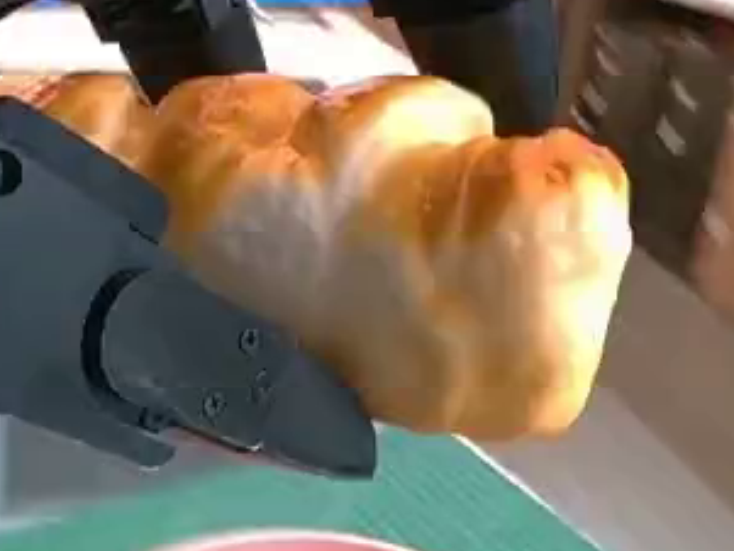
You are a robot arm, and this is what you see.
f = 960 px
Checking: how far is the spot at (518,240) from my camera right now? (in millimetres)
137 mm
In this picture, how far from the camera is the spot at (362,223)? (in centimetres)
13.9 cm
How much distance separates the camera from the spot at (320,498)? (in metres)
0.562 m
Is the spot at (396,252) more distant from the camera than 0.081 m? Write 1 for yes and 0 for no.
1
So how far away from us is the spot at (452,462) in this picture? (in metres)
0.610 m
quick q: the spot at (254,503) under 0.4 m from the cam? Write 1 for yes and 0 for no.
0
